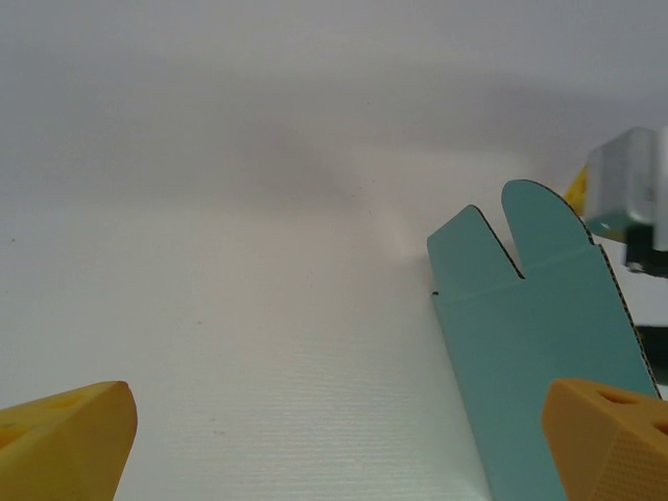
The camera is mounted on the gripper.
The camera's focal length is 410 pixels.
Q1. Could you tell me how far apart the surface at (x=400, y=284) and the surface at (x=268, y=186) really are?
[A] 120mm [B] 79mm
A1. A

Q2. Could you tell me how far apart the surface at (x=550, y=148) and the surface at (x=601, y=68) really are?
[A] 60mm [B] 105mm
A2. B

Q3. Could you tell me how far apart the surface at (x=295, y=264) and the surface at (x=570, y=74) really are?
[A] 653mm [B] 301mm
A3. B

